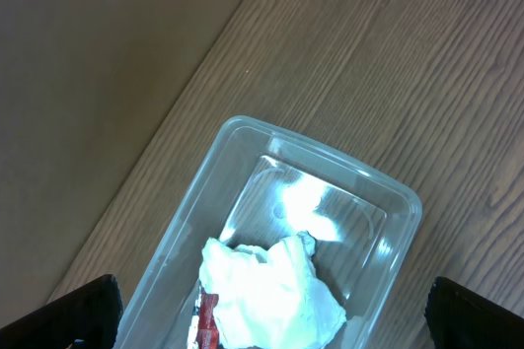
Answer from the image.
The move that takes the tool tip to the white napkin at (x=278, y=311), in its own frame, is 1 centimeter to the right, 18 centimeters down and 16 centimeters forward.
